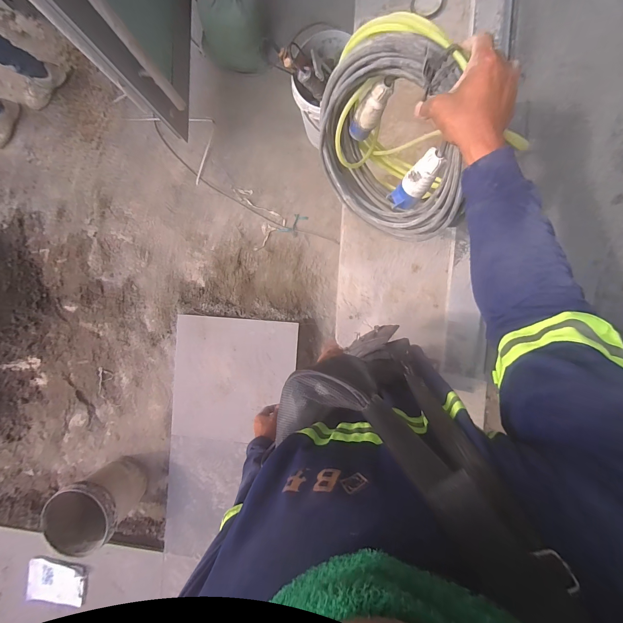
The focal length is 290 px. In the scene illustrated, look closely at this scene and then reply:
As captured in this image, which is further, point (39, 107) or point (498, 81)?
point (39, 107)

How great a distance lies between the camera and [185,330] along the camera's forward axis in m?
1.411

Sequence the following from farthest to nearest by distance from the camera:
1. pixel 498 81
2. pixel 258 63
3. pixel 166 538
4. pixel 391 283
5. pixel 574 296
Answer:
pixel 166 538, pixel 258 63, pixel 391 283, pixel 498 81, pixel 574 296

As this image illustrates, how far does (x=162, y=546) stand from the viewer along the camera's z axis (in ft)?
5.013

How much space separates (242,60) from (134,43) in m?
0.552

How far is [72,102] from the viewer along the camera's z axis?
161.1 centimetres

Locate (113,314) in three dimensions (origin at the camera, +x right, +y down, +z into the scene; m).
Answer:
(-1.052, 0.014, 1.556)

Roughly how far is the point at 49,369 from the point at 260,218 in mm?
1434

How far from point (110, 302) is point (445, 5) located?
72.28 inches

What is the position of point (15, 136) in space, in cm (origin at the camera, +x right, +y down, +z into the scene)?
(-162.5, -96.0, 160.8)

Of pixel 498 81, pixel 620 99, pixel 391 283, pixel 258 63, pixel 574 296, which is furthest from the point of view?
pixel 258 63

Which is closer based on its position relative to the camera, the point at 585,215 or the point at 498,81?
the point at 498,81

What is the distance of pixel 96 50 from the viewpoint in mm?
933

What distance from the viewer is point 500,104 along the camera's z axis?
360mm

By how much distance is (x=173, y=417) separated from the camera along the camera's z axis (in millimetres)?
1458

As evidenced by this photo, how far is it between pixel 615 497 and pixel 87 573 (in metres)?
2.275

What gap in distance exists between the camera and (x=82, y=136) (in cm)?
159.8

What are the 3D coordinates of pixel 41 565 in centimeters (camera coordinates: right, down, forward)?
(-143.8, 135.3, 156.1)

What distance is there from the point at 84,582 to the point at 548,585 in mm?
2273

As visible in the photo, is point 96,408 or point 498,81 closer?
point 498,81

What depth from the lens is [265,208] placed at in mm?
1476

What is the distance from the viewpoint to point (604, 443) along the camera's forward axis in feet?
0.664

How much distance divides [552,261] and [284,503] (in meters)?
0.388
